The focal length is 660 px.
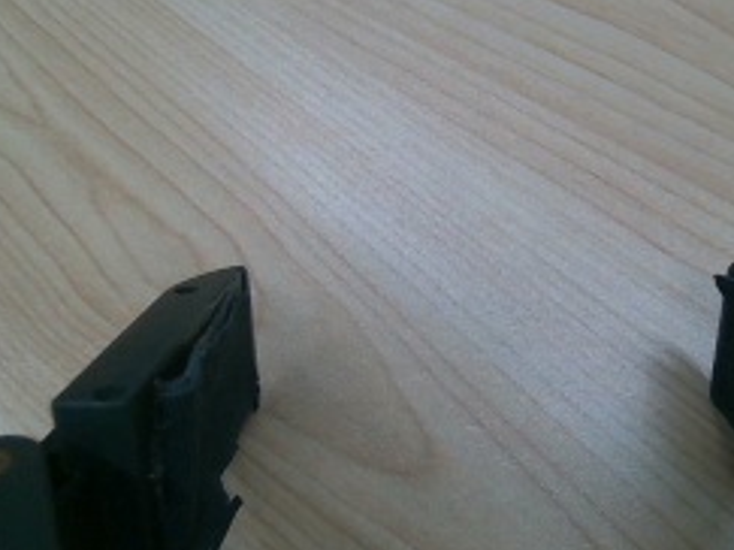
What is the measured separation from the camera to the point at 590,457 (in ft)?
0.32

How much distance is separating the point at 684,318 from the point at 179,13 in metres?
0.12

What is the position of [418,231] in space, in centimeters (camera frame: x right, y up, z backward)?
(1.0, 0.8, -11.9)

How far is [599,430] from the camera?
9.9 centimetres

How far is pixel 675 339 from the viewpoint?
105 millimetres

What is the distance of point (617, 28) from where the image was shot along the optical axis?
0.458 ft

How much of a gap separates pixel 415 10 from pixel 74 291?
92 mm

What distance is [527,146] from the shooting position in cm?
12.6

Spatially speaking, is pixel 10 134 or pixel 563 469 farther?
pixel 10 134

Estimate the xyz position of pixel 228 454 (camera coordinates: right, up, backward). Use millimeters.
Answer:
(-16, -21, -80)

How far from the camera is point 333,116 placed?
0.438ft

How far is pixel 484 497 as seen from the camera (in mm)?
96

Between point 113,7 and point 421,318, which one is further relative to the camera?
point 113,7

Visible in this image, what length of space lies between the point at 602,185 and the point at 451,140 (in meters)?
0.03

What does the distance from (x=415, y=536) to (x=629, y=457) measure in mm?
34

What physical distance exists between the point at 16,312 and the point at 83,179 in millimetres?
28

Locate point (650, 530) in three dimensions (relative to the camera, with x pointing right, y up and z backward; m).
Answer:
(0.041, -0.037, -0.092)

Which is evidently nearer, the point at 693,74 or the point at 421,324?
the point at 421,324

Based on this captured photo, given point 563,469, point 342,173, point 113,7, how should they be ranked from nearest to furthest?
point 563,469
point 342,173
point 113,7

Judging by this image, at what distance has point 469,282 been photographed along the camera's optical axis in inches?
4.45

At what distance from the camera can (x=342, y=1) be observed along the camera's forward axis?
150 millimetres

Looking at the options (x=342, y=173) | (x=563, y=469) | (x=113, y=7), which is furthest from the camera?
(x=113, y=7)

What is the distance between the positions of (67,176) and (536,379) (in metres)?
0.10
